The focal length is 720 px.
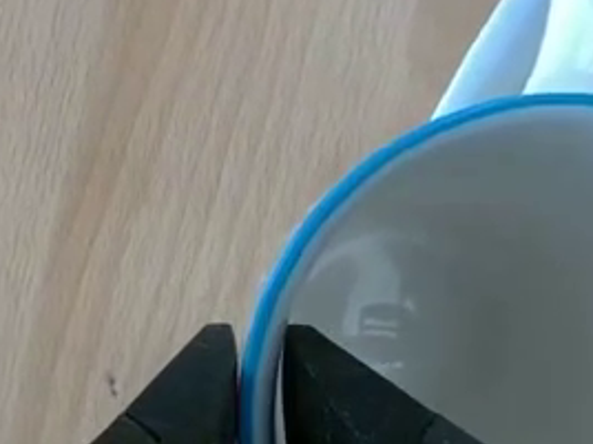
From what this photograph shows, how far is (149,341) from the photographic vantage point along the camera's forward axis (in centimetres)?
18.9

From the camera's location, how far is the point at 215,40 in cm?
19.5

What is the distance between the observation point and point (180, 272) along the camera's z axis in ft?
0.627

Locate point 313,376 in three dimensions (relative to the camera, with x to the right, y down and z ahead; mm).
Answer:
(2, 19, 87)

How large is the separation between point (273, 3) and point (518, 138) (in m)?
0.107

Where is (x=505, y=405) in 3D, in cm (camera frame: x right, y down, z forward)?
(3.9, 3.5, 14.1)

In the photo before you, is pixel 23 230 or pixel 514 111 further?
pixel 23 230

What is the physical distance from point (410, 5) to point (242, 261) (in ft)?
0.275

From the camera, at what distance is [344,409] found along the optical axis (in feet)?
0.255

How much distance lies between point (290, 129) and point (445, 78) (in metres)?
0.044

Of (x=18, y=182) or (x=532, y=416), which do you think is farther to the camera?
(x=18, y=182)

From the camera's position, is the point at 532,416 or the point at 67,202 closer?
the point at 532,416

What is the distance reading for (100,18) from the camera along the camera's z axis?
19.1 cm

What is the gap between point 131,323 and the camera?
0.619 feet

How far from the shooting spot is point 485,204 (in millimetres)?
126

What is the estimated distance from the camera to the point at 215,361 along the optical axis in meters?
0.089

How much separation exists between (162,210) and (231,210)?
0.061ft
